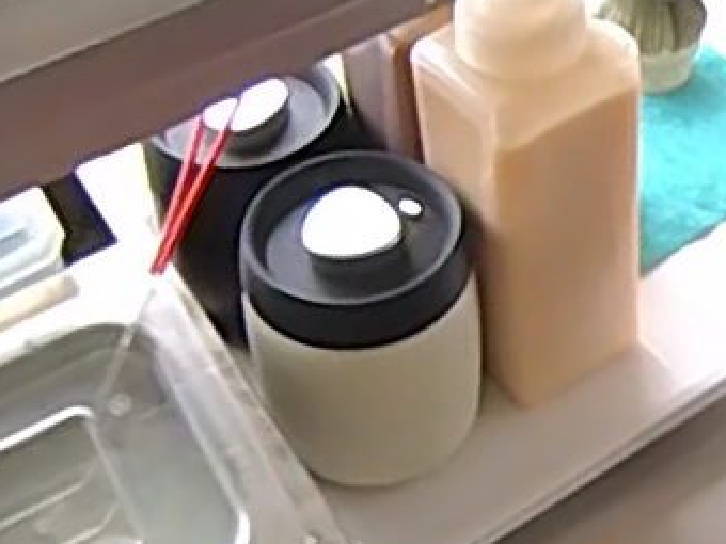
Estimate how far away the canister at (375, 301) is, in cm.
64.7
